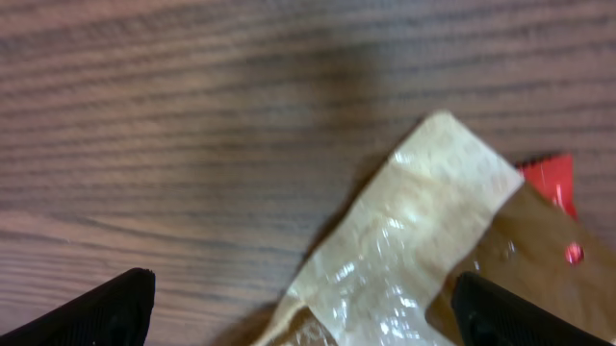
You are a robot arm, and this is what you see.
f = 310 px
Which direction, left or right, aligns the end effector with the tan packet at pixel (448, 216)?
Right.
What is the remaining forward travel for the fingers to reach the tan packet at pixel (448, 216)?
2.7 cm.
